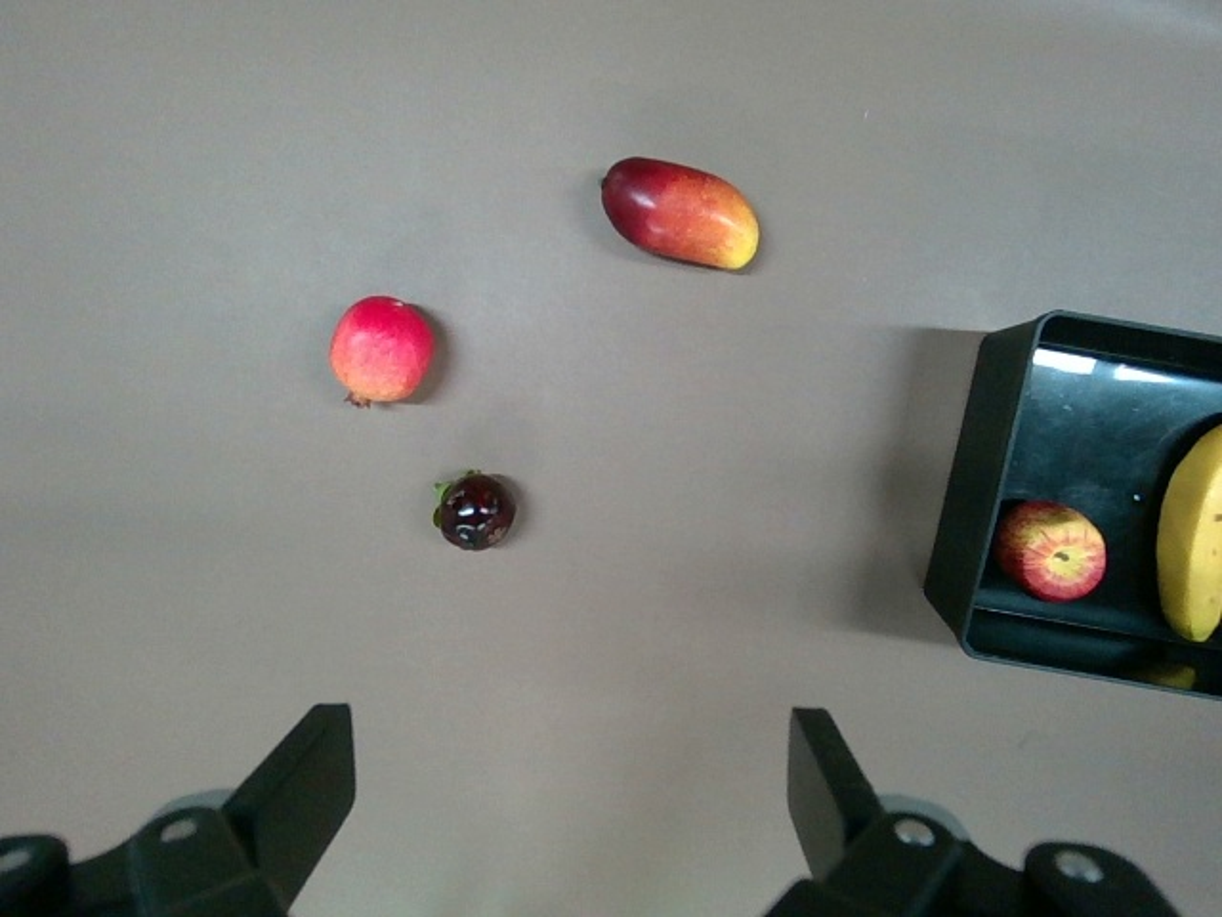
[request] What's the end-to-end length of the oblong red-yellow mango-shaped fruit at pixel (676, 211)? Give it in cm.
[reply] approximately 11.6 centimetres
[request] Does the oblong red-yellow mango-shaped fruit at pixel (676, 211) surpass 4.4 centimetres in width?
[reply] yep
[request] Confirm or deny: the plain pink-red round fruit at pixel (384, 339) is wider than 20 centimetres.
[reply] nope
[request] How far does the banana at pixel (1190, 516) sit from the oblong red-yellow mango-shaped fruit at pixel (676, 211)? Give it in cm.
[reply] approximately 45.1 centimetres
